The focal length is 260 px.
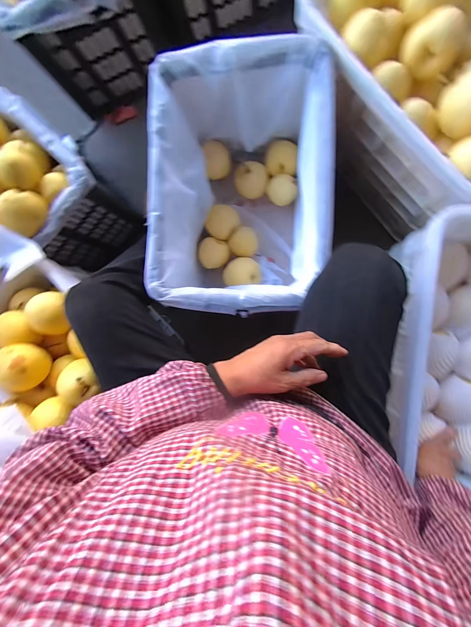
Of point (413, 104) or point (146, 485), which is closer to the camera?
point (146, 485)

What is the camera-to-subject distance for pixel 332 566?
124 mm

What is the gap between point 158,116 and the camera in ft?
1.721

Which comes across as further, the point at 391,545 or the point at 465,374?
the point at 465,374

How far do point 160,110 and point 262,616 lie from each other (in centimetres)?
68.8

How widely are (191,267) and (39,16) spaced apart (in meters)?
0.649

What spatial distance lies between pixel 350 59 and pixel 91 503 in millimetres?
692

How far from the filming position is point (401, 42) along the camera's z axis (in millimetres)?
461

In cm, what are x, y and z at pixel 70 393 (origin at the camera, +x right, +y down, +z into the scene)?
(-29.2, 14.3, 46.3)

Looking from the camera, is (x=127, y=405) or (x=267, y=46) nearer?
(x=127, y=405)

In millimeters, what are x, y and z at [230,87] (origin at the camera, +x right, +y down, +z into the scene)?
(-11, -469, 541)

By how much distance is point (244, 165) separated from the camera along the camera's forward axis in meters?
0.678

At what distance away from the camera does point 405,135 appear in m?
0.465

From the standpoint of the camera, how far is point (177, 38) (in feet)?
2.387

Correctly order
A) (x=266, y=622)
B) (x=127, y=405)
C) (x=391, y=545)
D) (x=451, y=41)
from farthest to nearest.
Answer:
(x=451, y=41)
(x=127, y=405)
(x=391, y=545)
(x=266, y=622)

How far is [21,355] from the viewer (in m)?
0.475

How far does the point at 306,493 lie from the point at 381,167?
65.4 cm

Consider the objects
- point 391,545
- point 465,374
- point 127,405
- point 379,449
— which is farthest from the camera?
point 465,374

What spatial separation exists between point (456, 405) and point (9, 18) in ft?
4.269

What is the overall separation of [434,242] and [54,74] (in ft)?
3.351

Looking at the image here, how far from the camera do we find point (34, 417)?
1.599ft

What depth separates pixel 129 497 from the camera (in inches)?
6.57

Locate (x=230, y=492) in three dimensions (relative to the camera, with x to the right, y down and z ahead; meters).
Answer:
(-0.003, 0.105, 0.153)
